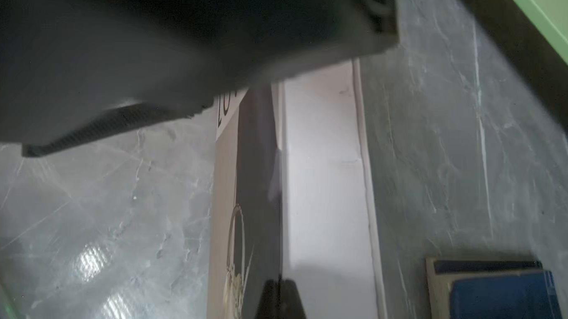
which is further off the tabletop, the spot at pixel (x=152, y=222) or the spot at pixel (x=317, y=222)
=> the spot at pixel (x=317, y=222)
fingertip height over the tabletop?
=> 0.179 m
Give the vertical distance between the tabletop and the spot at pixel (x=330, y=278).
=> 0.187 m
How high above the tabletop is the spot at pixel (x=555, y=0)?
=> 0.125 m
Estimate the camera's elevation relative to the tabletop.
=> 0.283 m
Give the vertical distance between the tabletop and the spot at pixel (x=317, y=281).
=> 0.188 m
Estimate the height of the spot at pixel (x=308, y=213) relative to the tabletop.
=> 0.187 m
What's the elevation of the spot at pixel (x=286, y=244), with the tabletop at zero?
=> 0.188 m
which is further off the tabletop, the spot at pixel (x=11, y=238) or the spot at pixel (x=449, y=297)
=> the spot at pixel (x=449, y=297)
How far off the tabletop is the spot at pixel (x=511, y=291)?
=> 0.024 m
